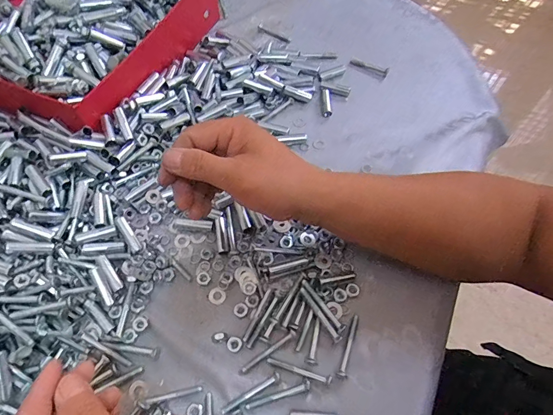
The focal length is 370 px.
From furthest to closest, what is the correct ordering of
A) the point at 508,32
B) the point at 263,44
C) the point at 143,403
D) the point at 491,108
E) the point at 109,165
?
the point at 508,32, the point at 263,44, the point at 491,108, the point at 109,165, the point at 143,403

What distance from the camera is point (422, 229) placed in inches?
12.96

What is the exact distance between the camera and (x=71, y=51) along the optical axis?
0.412m

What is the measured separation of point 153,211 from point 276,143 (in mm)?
172

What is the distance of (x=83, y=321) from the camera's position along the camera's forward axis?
0.338 metres

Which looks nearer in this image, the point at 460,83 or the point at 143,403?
the point at 143,403

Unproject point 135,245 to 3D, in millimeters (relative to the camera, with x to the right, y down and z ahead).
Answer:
(-142, 38, 366)

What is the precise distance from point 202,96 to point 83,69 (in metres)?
0.138

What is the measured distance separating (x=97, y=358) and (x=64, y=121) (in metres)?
0.263

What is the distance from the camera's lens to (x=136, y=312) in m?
0.344

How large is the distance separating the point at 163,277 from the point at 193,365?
8.8 cm

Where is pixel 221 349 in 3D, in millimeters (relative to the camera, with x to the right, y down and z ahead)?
(-50, 126, 330)

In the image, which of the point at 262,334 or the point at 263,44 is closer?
the point at 262,334

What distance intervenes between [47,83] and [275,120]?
0.855 feet

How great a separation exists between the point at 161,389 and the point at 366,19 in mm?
557

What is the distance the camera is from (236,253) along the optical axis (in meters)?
0.374

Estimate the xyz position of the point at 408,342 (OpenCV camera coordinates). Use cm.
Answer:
(11.8, 12.1, 34.3)

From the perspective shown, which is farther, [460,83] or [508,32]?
[508,32]

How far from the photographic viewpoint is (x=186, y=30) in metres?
0.532

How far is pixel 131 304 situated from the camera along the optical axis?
0.345 meters

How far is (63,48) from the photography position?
1.347 ft

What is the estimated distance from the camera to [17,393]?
0.976 ft

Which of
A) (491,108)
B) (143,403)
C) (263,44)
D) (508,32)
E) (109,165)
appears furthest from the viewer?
(508,32)
